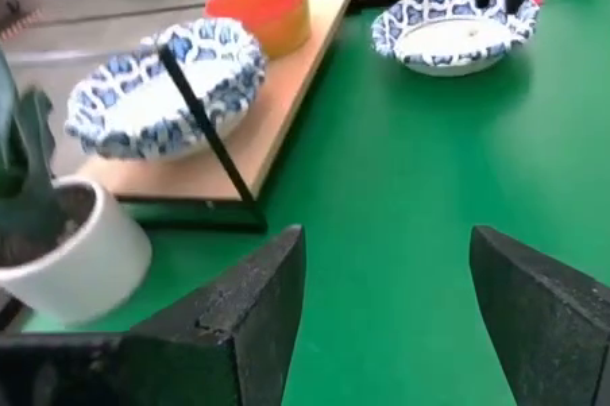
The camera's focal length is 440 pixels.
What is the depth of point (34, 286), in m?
0.305
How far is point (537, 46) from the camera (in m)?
0.487
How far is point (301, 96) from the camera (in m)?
0.446
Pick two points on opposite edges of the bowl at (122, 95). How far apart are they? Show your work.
True size ≈ 16.4 cm
Opposite edges: (81, 144), (259, 48)
Size in pixels = √((259 - 81)² + (144 - 48)²) = 202 px
